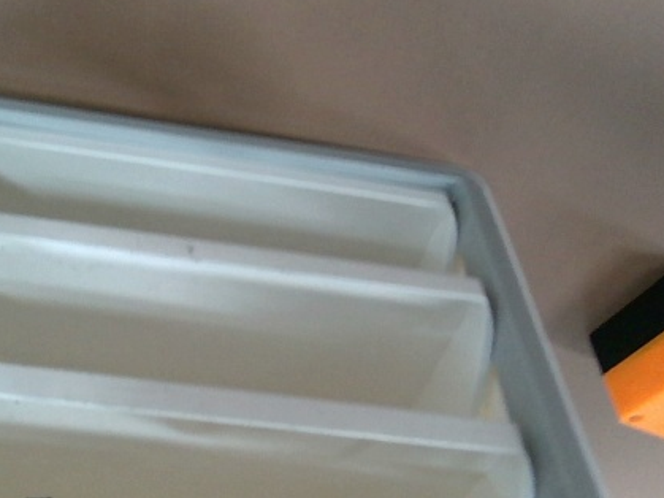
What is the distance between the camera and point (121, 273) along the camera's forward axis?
0.236 m

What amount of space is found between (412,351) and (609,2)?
0.164m

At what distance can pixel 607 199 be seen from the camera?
1.100ft

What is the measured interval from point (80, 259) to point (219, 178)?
0.084 metres

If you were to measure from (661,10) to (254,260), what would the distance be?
196mm

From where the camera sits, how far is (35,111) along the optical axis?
10.94 inches

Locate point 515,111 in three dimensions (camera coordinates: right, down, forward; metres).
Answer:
(0.085, -0.063, 0.301)

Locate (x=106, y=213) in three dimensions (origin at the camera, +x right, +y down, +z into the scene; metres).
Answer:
(-0.112, -0.018, 0.299)

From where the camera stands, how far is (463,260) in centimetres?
28.9

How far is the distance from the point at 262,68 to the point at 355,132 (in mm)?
55

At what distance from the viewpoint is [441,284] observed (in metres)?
0.255

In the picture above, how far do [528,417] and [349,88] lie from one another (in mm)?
163

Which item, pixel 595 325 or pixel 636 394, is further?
pixel 595 325

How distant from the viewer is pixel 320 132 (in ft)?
1.004

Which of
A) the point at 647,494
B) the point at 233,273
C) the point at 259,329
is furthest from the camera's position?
the point at 647,494

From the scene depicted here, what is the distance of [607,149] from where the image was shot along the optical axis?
1.037ft

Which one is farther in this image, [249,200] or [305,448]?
[249,200]

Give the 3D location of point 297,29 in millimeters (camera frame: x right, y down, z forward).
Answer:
(-16, -94, 273)

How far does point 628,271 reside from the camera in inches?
14.49

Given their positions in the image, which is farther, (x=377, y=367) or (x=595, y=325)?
(x=595, y=325)

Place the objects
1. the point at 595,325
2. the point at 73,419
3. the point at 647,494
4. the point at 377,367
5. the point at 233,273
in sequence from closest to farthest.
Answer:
the point at 73,419 → the point at 233,273 → the point at 377,367 → the point at 595,325 → the point at 647,494

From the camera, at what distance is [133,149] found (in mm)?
284

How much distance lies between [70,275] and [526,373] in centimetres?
17.9
